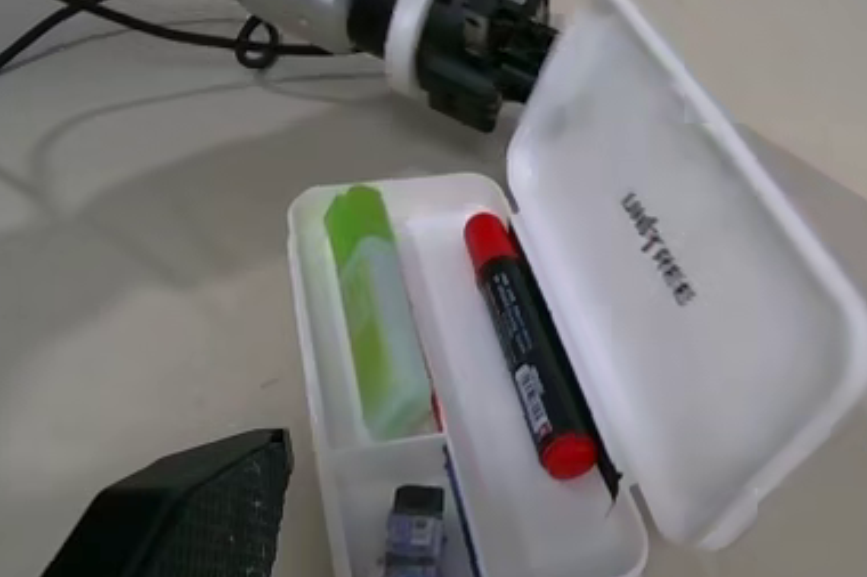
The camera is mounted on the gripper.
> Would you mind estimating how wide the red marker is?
0.019 m
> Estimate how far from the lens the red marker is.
0.294 m
